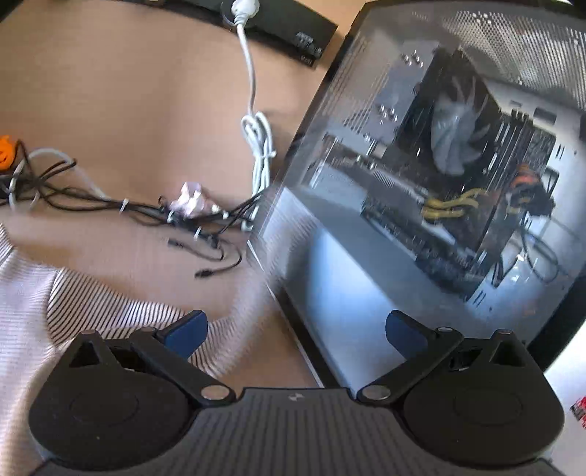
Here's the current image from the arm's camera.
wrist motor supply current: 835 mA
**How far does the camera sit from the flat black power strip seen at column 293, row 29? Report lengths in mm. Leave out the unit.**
291

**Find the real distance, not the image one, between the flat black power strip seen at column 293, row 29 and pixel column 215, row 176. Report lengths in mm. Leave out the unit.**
252

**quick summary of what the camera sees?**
A computer case with its internals visible stands on a tan surface near black and white cables and some pale cloth, with two black gripper fingers in the foreground.

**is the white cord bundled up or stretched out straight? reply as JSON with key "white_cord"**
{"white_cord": "bundled up"}

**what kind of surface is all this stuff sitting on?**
a plain tan tabletop

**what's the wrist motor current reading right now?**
835 mA

